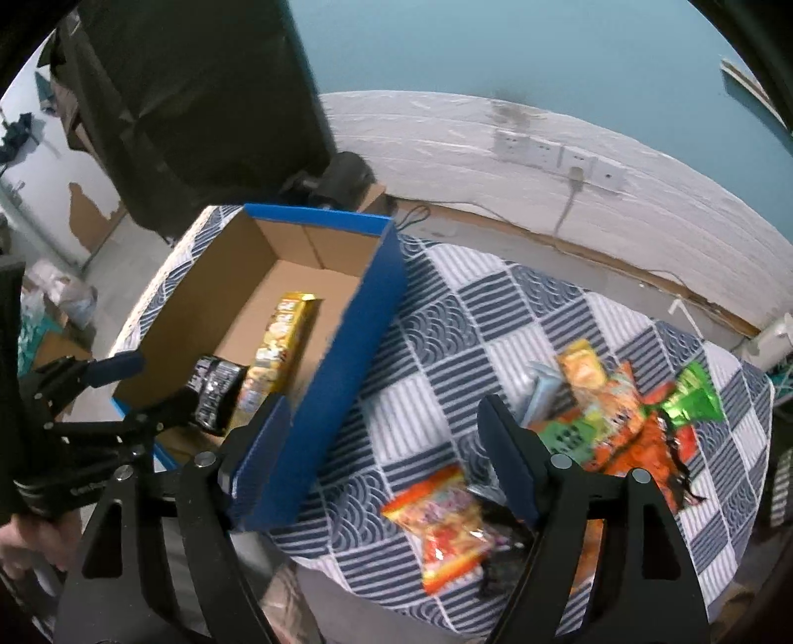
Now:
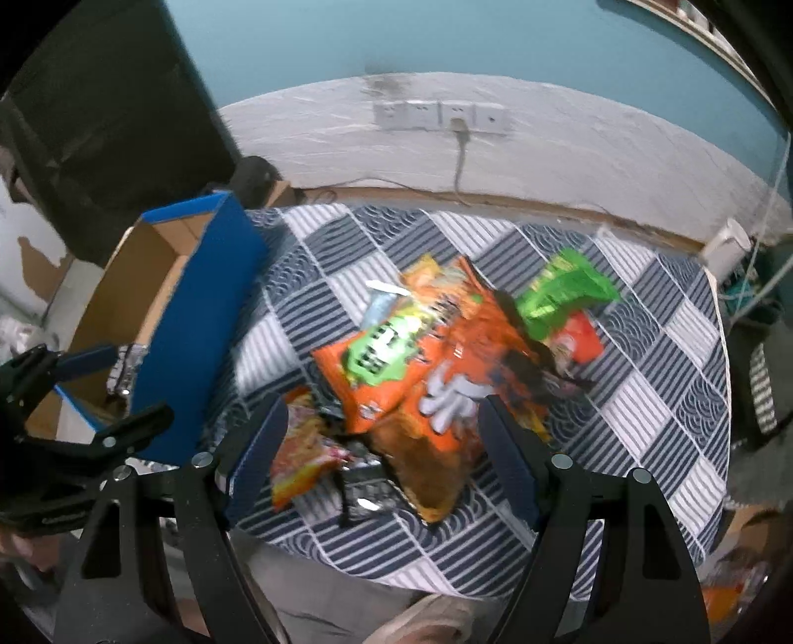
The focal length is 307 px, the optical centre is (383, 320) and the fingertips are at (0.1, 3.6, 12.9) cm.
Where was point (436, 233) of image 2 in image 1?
[589, 316]
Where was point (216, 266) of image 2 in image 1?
[369, 308]
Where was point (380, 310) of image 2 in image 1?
[545, 398]
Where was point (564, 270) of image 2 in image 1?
[694, 387]
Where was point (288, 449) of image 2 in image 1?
[449, 535]
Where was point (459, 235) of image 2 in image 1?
[607, 322]
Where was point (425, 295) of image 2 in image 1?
[608, 404]
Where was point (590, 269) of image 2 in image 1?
[707, 385]
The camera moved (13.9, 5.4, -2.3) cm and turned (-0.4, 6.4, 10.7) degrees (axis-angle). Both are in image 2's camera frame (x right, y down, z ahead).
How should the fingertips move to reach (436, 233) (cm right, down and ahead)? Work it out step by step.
In image 1: (589, 316)
Lens distortion: too large to triangulate
Depth by eye: about 34.9 cm
Right of the camera: about 6.3 cm
Down from the camera: about -10.3 cm
Offset = (right, down, depth) - fingertips = (6.3, -10.3, 34.9) - (0.1, 3.6, 12.9) = (6.2, -13.9, 22.0) cm
Between the fingers? no
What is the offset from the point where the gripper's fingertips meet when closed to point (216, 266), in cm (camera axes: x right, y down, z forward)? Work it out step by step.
In image 1: (369, 308)
Lens distortion: too large to triangulate
Depth by eye: about 29.9 cm
Right of the camera: about -18.4 cm
Down from the camera: about -6.0 cm
Offset = (right, down, depth) - fingertips = (-18.4, -6.0, 29.9) - (0.1, 3.6, 12.9) = (-18.5, -9.6, 17.0) cm
Between the fingers? no
